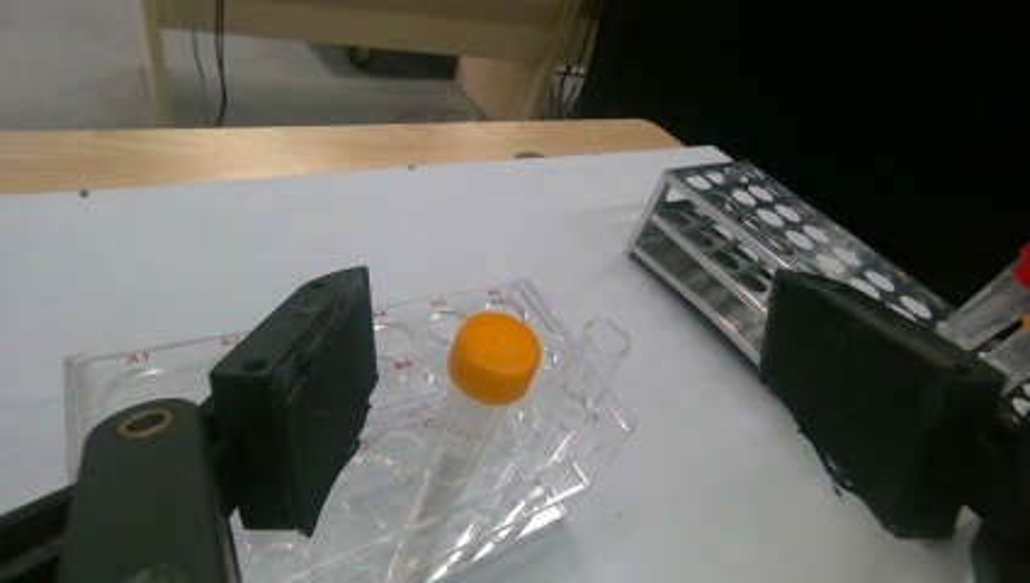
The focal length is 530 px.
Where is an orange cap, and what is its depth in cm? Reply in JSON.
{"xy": [494, 351], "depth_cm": 12.3}
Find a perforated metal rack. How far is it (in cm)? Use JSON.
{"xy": [725, 246], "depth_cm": 35.6}
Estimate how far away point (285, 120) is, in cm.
170.6
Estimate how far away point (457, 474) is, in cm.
15.1
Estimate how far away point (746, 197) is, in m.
0.356
